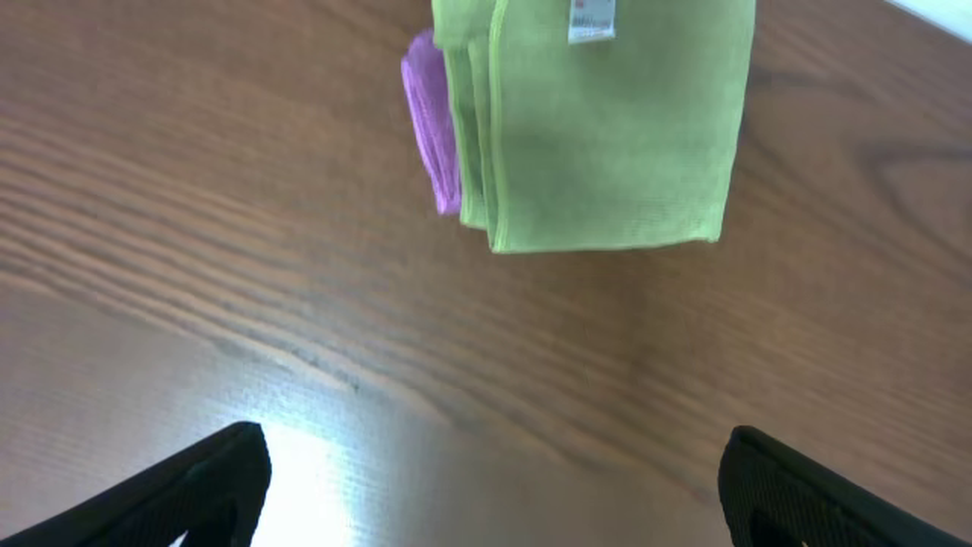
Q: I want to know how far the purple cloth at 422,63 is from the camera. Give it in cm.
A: 24.4 cm.
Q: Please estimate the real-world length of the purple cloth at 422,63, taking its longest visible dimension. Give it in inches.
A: 3.6 in.
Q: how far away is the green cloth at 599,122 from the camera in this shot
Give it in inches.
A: 9.6 in.
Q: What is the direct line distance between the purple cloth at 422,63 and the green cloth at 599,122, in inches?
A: 3.6 in.
